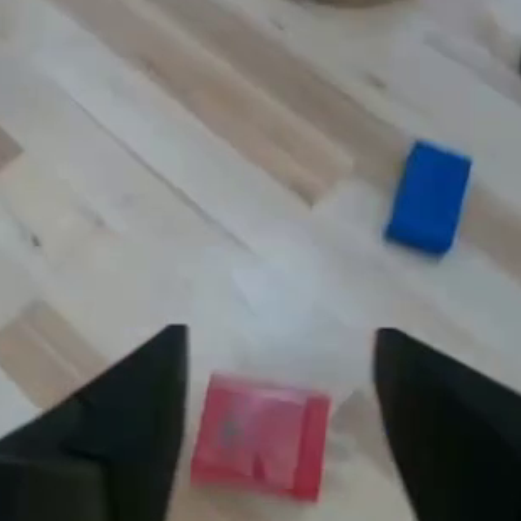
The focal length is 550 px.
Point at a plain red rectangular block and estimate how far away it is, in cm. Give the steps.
Pixel: (258, 435)
Opposite edges: (199, 428), (324, 446)
Span in pixels = √((324 − 199)² + (446 − 428)²) = 126 px
Actual span ≈ 5.5 cm
Distance from the camera = focal length × actual span / span in pixels = 550 × 5.5 / 126 = 24.0 cm
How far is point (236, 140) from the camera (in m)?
0.332
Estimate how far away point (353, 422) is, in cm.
26.9
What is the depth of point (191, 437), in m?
0.262
